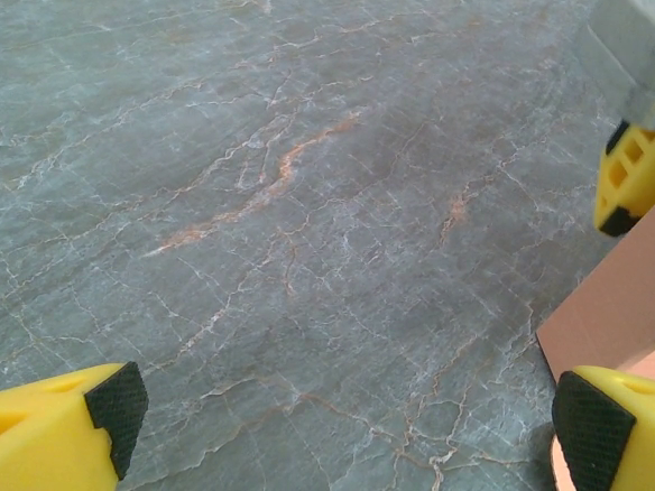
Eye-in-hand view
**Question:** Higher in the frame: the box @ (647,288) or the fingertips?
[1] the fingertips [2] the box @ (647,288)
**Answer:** 2

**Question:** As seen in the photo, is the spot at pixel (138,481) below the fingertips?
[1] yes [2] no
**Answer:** 1

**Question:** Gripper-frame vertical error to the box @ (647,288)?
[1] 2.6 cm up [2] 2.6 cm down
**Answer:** 2

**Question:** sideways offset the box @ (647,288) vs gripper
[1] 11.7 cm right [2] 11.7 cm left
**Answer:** 1

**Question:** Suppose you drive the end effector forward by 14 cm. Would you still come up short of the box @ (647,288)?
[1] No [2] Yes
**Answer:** 1

